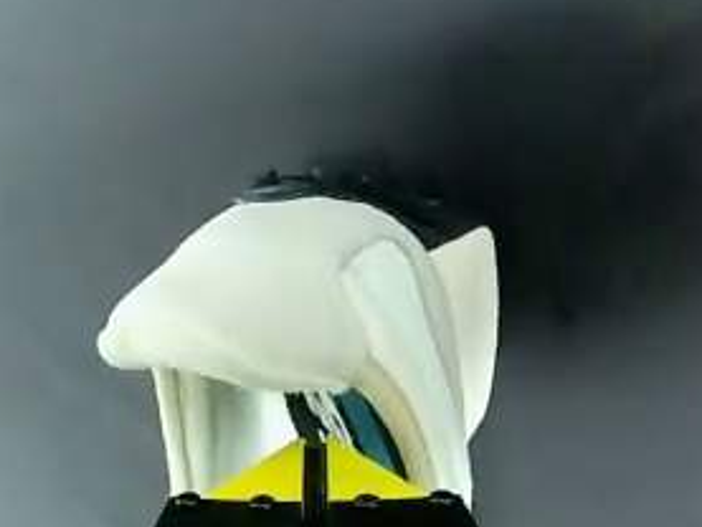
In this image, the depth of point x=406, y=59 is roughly 18 cm.
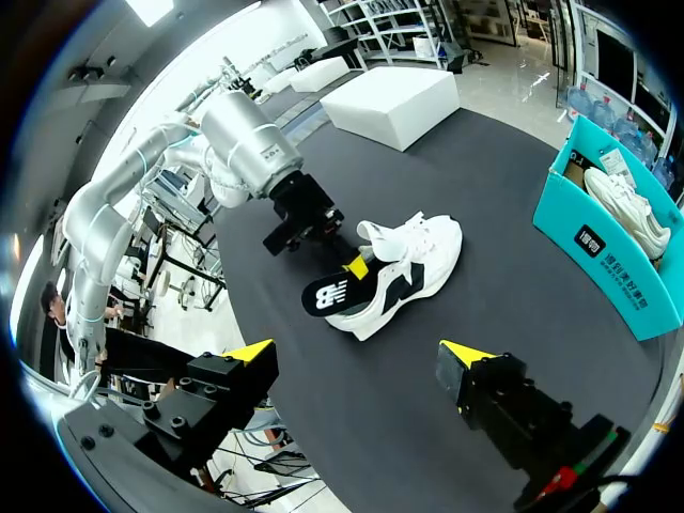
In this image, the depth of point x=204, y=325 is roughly 187 cm.
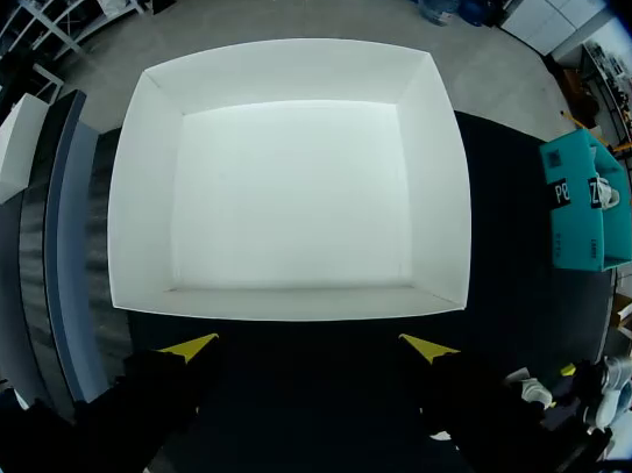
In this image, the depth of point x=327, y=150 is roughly 35 cm.
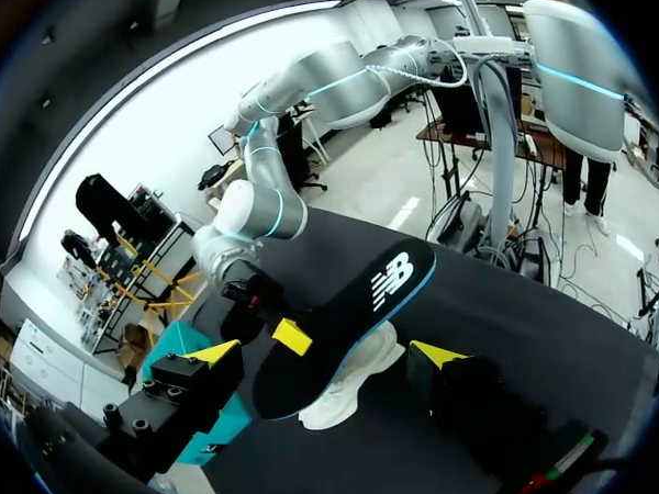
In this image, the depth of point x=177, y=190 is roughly 246 cm.
